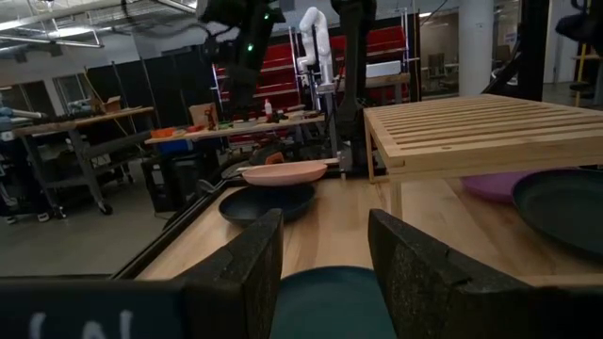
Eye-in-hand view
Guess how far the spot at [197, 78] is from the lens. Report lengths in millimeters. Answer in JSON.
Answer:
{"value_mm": 4126}
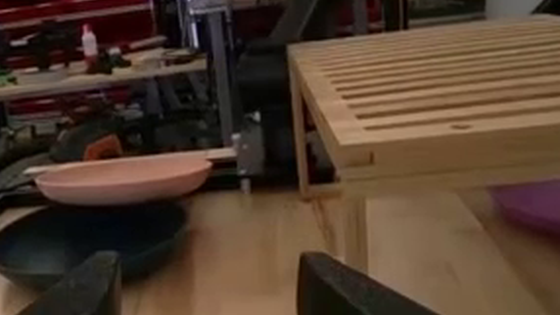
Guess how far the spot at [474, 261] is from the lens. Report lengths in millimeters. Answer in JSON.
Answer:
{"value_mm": 546}
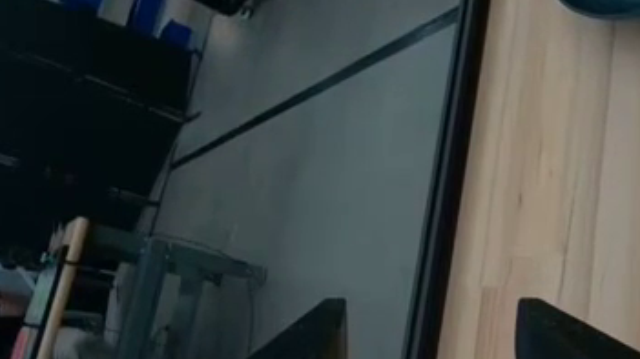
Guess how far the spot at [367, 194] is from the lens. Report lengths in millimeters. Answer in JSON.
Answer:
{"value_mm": 2314}
